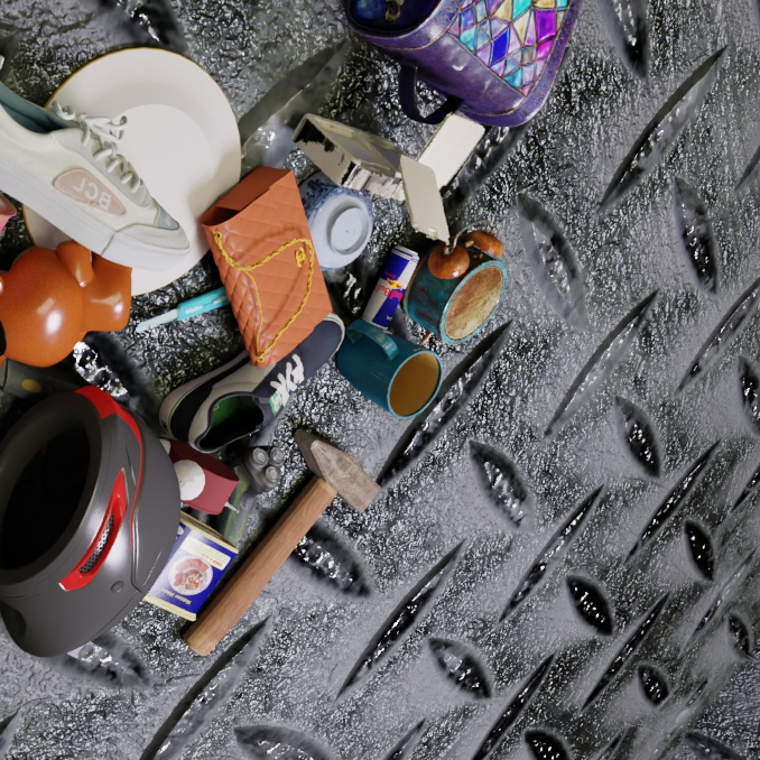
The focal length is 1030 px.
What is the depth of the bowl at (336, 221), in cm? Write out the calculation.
Opposite edges: (322, 174), (323, 270)
True size ≈ 10.1 cm
Apparent size = √((323 - 322)² + (270 - 174)²) = 96 px
Depth = focal length × true size / apparent size = 1030 × 10.1 / 96 = 108.4 cm
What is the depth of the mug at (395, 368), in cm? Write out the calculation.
Opposite edges: (338, 349), (436, 394)
True size ≈ 12.2 cm
Apparent size = √((436 - 338)² + (394 - 349)²) = 108 px
Depth = focal length × true size / apparent size = 1030 × 12.2 / 108 = 116.4 cm
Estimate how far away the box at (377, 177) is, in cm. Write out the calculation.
Opposite edges: (292, 135), (482, 135)
True size ≈ 18.4 cm
Apparent size = 482 - 292 = 190 px
Depth = focal length × true size / apparent size = 1030 × 18.4 / 190 = 99.7 cm
